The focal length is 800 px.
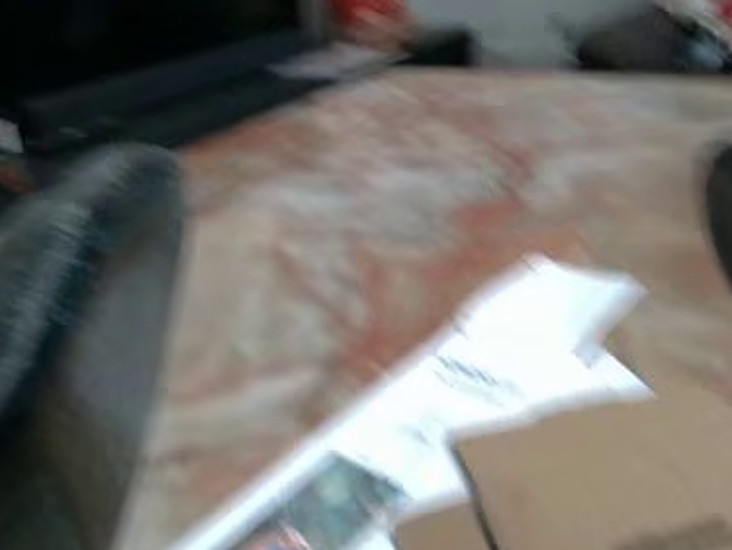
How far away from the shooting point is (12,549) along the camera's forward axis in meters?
0.066

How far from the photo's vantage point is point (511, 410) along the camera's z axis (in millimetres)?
305

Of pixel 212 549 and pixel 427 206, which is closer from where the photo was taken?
pixel 212 549

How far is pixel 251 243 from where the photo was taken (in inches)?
21.63

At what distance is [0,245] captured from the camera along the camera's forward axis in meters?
0.067

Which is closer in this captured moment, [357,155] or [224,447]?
[224,447]

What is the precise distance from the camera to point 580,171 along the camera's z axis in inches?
24.00

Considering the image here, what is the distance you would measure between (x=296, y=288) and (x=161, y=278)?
0.391 metres

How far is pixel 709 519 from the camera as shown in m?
0.256

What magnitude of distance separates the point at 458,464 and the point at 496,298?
0.115 meters

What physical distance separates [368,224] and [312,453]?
0.284m

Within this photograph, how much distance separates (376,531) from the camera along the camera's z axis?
258 millimetres

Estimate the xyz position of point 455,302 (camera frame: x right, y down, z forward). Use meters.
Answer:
(0.049, 0.015, 0.446)

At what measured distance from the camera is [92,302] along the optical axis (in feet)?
0.222

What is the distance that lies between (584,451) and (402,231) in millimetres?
278

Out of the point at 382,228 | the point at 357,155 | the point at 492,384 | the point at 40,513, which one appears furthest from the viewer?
the point at 357,155

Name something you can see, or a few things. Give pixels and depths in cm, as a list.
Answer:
- flattened brown cardboard sheet (672,535): 25.2 cm

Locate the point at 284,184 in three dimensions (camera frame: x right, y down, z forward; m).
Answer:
(-0.068, -0.075, 0.654)
